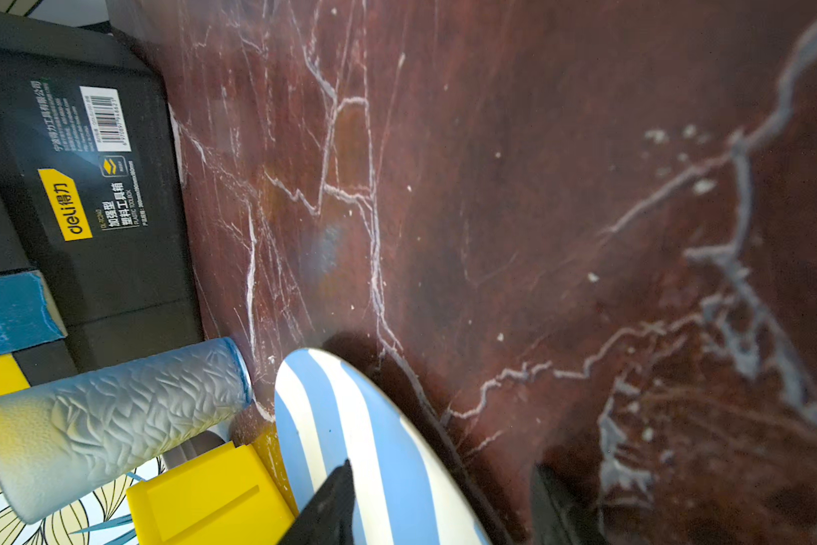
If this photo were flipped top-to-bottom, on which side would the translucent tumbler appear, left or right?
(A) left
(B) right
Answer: (A)
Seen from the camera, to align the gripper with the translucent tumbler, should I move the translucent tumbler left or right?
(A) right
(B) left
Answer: (A)
